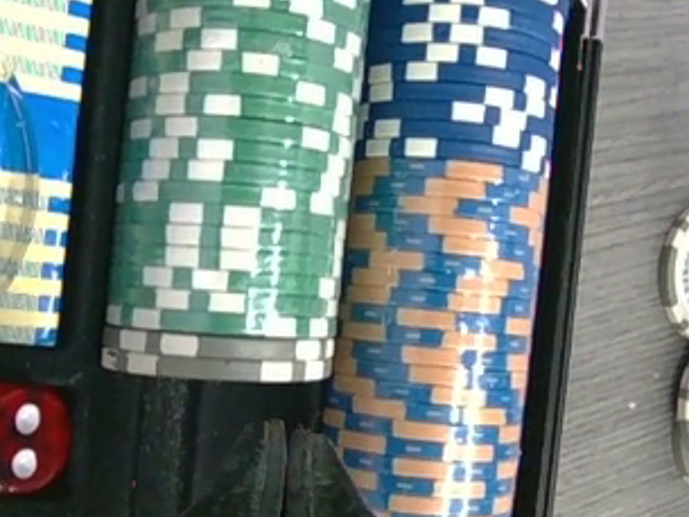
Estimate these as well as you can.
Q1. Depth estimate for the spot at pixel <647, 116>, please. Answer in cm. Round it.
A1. 26 centimeters.

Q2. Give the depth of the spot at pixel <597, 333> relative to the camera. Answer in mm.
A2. 256 millimeters.

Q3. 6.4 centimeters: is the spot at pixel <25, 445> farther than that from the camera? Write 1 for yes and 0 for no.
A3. 1

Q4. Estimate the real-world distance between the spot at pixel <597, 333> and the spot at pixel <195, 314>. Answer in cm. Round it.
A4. 14 centimeters.

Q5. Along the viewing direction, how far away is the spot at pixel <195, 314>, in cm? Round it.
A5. 15 centimeters.

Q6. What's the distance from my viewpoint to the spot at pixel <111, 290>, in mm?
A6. 157 millimeters.

